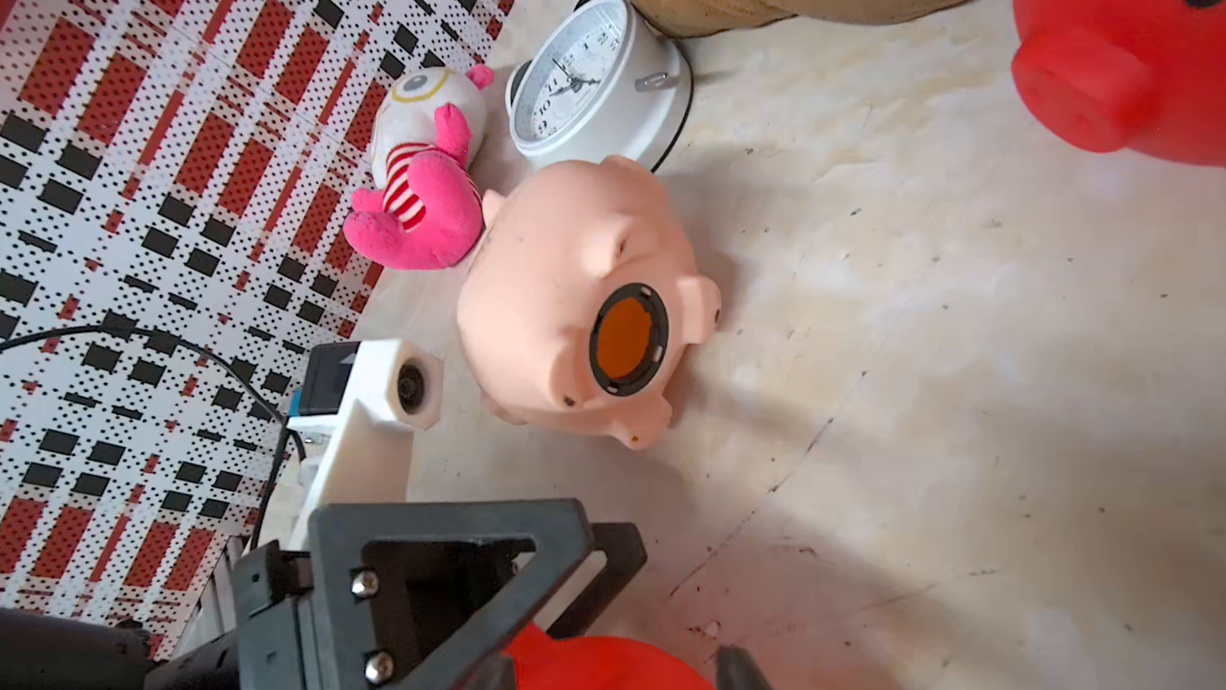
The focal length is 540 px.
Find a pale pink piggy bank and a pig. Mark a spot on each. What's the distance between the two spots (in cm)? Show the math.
Pale pink piggy bank: pixel (583, 304), depth ~ 20.9 cm
Pig: pixel (1198, 24), depth ~ 11.7 cm
Difference across the image ~ 14.3 cm
Depth difference = 20.9 - 11.7 = 9.2 cm
Distance = sqrt(difference across the image**2 + depth difference**2) = sqrt(14.3**2 + 9.2**2) = 17.0 cm
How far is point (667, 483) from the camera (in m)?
0.252
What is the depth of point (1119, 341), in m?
0.165
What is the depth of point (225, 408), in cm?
56.7
